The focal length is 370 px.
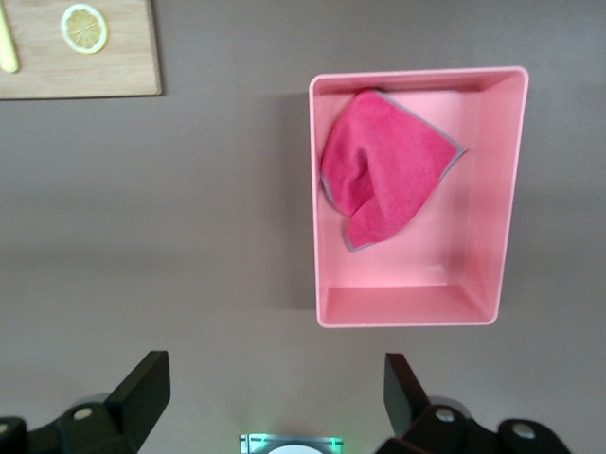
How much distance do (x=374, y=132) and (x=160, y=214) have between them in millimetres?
340

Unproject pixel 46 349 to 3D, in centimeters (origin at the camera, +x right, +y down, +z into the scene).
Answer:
(-46.0, 21.5, 64.6)

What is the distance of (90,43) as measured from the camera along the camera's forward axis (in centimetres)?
48.4

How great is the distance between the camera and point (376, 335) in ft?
2.000

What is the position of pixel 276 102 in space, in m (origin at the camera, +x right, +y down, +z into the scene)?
(-0.041, -0.175, 0.508)

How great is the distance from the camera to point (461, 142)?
516mm

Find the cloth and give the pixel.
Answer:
[383,170]

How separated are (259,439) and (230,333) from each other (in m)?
0.235

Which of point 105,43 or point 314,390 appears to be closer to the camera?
point 105,43

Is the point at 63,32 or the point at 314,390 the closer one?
the point at 63,32

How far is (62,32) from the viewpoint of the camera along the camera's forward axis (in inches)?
18.93

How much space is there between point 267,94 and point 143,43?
0.175m

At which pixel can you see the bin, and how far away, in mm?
[417, 305], 529 mm

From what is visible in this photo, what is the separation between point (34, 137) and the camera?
53.4cm

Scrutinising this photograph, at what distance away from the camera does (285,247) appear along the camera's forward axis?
571mm

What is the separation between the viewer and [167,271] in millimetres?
590

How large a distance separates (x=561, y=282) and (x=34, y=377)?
92.0 centimetres

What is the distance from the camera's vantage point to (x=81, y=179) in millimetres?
549

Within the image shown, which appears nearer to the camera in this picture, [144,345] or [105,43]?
[105,43]
